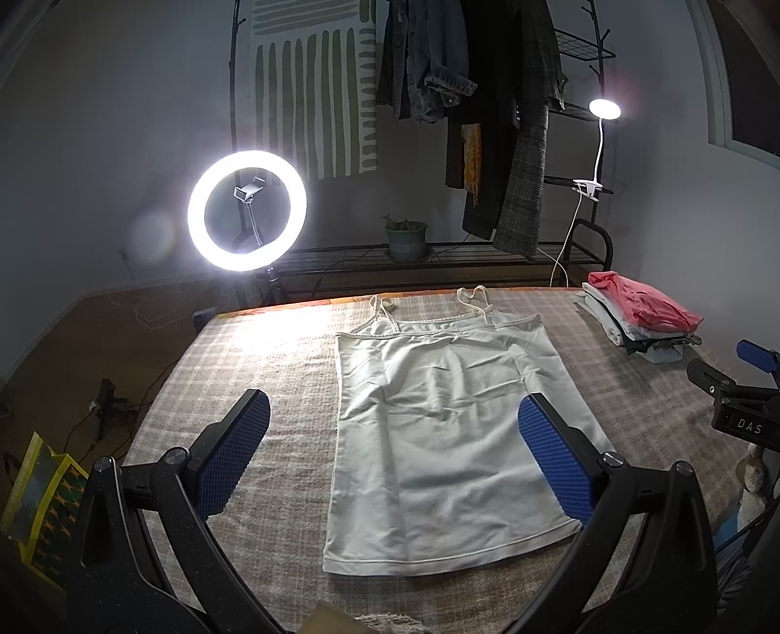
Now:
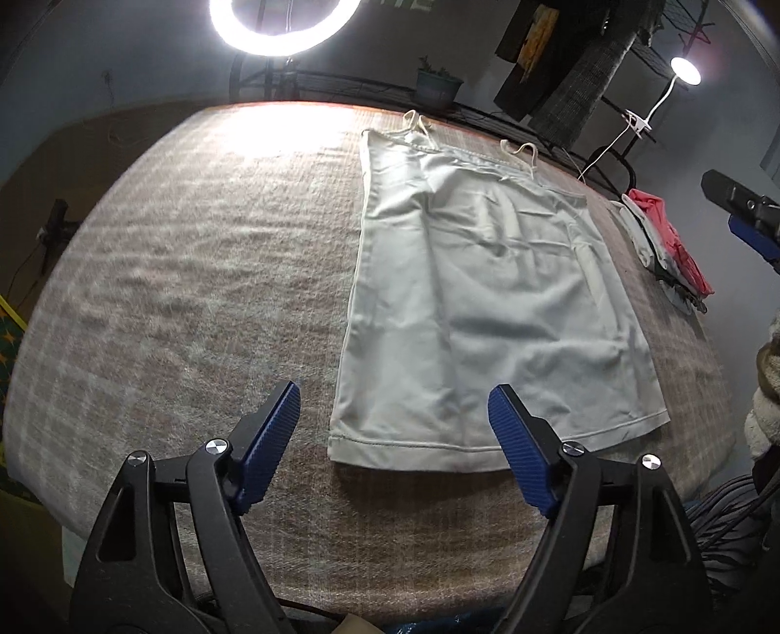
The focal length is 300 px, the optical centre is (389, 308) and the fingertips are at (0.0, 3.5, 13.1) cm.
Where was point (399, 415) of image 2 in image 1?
[363, 546]
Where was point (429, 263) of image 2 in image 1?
[382, 447]
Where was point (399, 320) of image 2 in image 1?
[364, 490]
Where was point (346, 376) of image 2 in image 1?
[331, 526]
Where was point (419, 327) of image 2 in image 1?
[375, 493]
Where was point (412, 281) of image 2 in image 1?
[371, 463]
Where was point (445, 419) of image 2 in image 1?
[391, 546]
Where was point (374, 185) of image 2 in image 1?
[345, 389]
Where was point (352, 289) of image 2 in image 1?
[332, 475]
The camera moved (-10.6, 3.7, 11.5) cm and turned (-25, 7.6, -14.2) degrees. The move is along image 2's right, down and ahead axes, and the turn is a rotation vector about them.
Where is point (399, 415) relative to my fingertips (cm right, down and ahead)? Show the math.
Match in image 1: (363, 546)
Lens distortion: too large to triangulate
Depth ≈ 16.8 cm
Right of the camera ≈ 0.6 cm
Down from the camera ≈ 6.3 cm
Offset = (right, down, depth) - fingertips = (0.6, 6.3, 16.8) - (0.0, 3.5, 13.1) = (0.6, 2.8, 3.7) cm
Would closing now pinch that exact spot? no
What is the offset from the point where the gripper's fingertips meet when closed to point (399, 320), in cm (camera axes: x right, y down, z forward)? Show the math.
Match in image 1: (364, 490)
Lens distortion: too large to triangulate
Depth ≈ 20.8 cm
Right of the camera = (x - centre x) × depth / focal length = (399 - 389) × 20.8 / 300 = 0.7 cm
Down from the camera = (y - centre y) × depth / focal length = (320 - 308) × 20.8 / 300 = 0.8 cm
Offset = (right, down, depth) - fingertips = (0.7, 0.8, 20.8) - (0.0, 3.5, 13.1) = (0.7, -2.7, 7.7) cm
Would closing now pinch that exact spot? no
